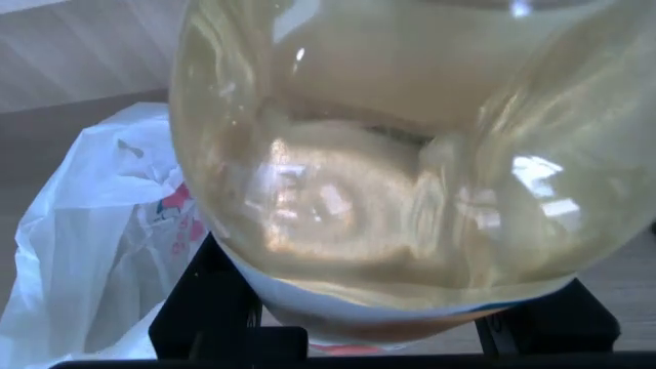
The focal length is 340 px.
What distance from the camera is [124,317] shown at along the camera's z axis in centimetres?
38.1

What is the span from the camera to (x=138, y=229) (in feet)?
1.389

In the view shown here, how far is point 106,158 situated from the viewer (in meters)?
0.397

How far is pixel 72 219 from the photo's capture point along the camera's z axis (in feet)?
1.272

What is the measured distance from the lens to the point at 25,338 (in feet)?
1.085

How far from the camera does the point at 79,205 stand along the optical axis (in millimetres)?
395
